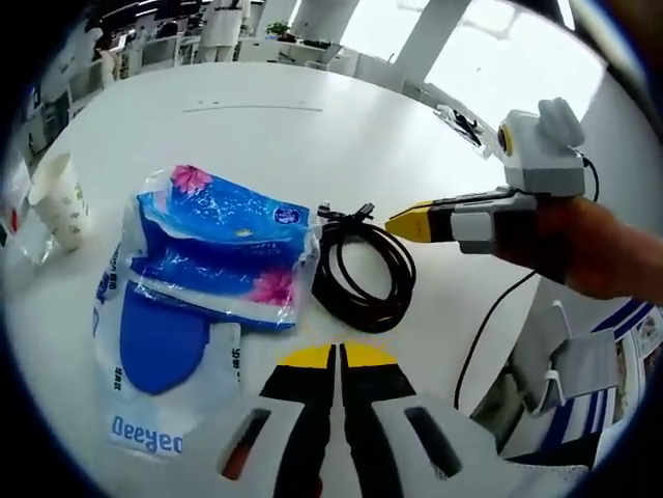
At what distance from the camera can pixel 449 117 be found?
3.877ft

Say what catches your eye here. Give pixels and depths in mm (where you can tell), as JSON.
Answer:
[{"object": "paper cup", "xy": [62, 202]}, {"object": "thin wire", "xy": [485, 323]}, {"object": "coiled black cable", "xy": [363, 270]}, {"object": "clear plastic bag", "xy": [156, 353]}, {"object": "blue tissue pack", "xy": [223, 244], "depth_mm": 128}, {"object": "white table", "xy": [259, 125], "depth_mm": 298}]

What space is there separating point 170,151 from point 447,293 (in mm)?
389

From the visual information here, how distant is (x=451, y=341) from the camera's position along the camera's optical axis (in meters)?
0.19

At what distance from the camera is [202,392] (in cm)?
9.8

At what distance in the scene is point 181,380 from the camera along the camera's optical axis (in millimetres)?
95

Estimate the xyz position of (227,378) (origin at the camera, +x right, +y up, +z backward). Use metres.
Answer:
(-0.072, -0.085, -0.110)

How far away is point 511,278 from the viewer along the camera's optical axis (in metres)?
0.31

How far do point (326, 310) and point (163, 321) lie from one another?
4.98 inches

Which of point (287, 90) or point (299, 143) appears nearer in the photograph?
point (299, 143)

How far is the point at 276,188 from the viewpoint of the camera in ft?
0.75

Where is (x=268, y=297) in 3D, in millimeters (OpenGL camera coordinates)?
(-48, -34, -144)

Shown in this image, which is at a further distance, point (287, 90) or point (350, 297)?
point (287, 90)

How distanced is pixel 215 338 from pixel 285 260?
74mm

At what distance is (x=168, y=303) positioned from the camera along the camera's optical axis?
0.11 metres

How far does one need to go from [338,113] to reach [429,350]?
1.571ft

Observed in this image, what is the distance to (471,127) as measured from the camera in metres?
1.15

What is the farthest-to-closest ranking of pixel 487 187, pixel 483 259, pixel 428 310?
pixel 487 187 > pixel 483 259 > pixel 428 310
